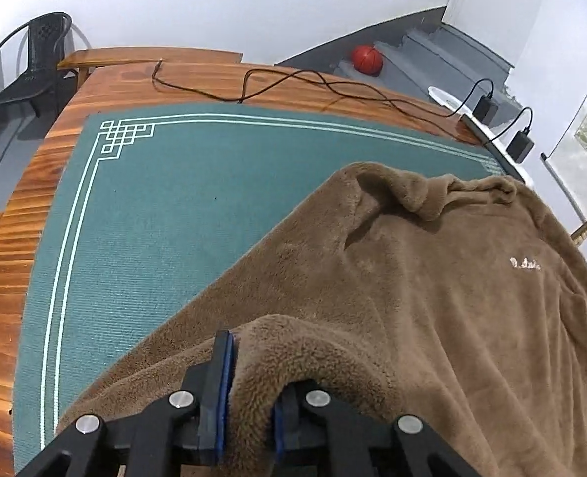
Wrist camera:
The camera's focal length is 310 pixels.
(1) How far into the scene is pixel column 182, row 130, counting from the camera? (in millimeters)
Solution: I'd estimate 327 millimeters.
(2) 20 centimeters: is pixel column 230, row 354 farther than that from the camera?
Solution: No.
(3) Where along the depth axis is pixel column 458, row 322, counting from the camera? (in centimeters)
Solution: 24.1 centimeters, roughly.
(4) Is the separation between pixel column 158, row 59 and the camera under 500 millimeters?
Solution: No.
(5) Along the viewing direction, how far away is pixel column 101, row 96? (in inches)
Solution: I'd say 14.0 inches.
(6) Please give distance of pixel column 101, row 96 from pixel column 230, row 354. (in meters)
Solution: 0.449 meters
